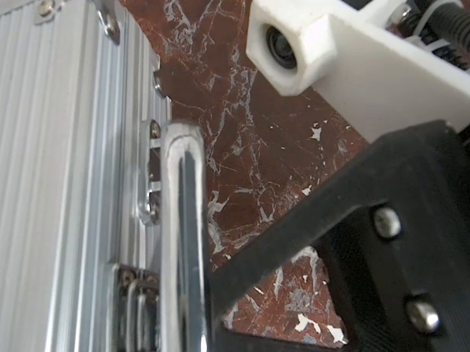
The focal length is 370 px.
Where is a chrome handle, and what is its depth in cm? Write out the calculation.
Pixel: (185, 336)
Edge pixels: (159, 318), (210, 316)
Size in the image = sqrt((210 - 159)^2 + (318 - 316)^2) = 51 px
Actual size ≈ 1.0 cm
Distance = focal length * actual size / size in the image = 370 * 1.0 / 51 = 7.3 cm
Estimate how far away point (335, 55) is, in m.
0.133
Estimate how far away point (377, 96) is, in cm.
12.9
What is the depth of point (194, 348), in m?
0.072
